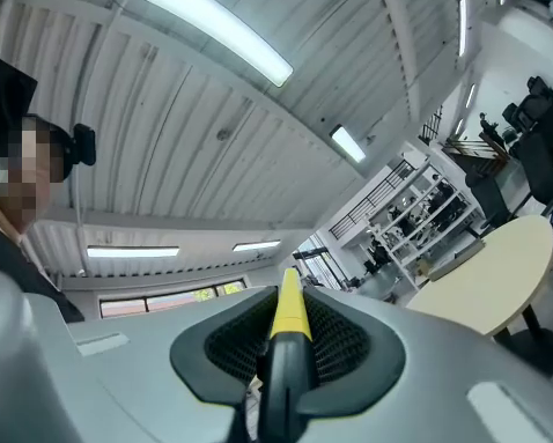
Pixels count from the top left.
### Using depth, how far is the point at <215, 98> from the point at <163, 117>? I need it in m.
0.496 m.

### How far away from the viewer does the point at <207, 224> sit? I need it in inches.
104.5 in.

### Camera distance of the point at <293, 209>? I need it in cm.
385.9 cm.

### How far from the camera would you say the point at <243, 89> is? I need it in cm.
121.3 cm.

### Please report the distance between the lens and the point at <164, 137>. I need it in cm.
139.7 cm.

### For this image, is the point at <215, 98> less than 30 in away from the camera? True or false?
False.

